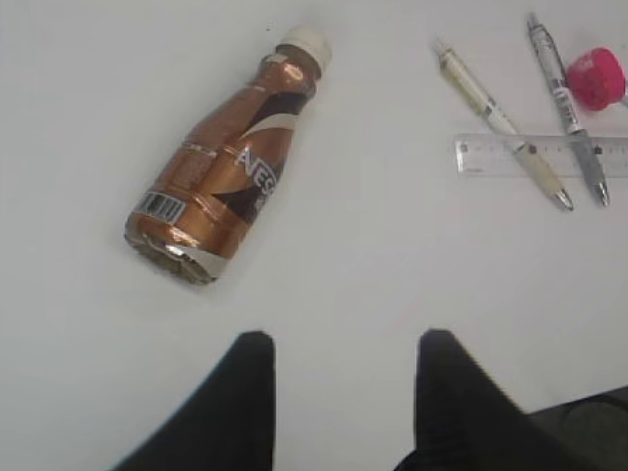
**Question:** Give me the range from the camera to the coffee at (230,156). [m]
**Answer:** 0.367 m

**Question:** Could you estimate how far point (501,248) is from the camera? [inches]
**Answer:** 17.6 in

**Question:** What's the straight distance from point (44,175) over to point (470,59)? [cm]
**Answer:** 28.8 cm

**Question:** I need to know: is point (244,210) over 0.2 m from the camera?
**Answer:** yes

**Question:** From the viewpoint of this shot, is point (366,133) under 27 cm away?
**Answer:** no

